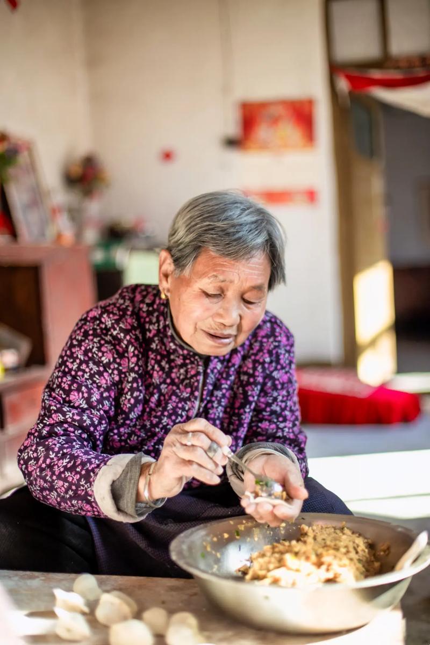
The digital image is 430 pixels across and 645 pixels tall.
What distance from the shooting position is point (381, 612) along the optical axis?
1.10 m

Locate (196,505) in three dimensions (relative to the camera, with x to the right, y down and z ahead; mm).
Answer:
(-42, 424, 1682)

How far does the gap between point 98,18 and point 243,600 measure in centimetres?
590

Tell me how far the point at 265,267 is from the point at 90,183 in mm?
4269

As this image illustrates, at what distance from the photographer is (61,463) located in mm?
1407

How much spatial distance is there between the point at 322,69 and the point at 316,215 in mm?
1158

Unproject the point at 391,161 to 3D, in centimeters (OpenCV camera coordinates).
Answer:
(190, -173, 782)

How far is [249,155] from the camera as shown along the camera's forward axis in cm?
594

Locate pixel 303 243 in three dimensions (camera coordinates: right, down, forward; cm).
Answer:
(72, -64, 588)

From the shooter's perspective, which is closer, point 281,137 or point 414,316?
point 281,137

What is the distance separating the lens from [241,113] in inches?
233

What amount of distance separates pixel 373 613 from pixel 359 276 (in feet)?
16.3

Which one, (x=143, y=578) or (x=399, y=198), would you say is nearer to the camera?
(x=143, y=578)

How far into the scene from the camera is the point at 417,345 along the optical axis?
23.5 ft

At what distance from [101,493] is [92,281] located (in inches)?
154

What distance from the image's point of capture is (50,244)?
455 cm

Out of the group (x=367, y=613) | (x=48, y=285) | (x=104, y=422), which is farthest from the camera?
(x=48, y=285)

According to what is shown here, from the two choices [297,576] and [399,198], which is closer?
[297,576]

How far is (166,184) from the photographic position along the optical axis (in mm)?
6043

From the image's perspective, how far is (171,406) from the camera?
67.2 inches

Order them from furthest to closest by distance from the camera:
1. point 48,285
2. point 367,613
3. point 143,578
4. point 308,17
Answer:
point 308,17
point 48,285
point 143,578
point 367,613

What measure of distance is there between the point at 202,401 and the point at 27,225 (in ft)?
10.8

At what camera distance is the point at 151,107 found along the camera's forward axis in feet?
19.9
